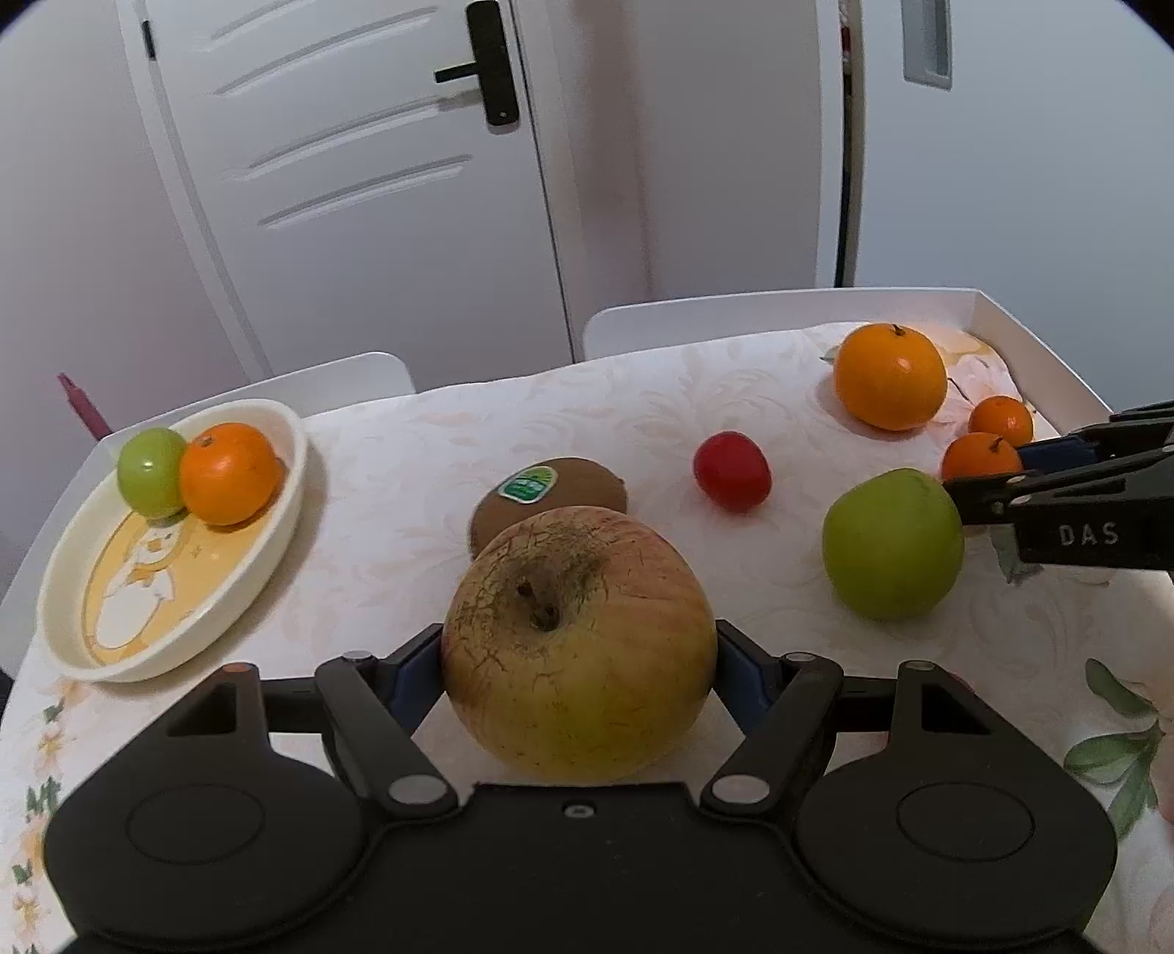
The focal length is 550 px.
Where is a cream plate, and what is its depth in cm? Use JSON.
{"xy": [287, 507], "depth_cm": 21.6}
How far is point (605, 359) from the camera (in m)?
0.304
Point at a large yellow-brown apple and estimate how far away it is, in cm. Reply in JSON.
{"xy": [580, 646], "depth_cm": 10.9}
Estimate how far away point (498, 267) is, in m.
1.089
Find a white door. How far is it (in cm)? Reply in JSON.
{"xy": [353, 169], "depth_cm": 88.5}
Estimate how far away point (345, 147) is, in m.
0.848
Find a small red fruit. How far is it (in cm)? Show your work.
Position in the image: (732, 470)
Opposite edges: (705, 439), (760, 505)
Apparent span = √((760 - 705)² + (505 - 439)²) = 86 px
True span ≈ 3.5 cm
Depth = focal length · true span / apparent span = 550 · 3.5 / 86 = 22.4 cm
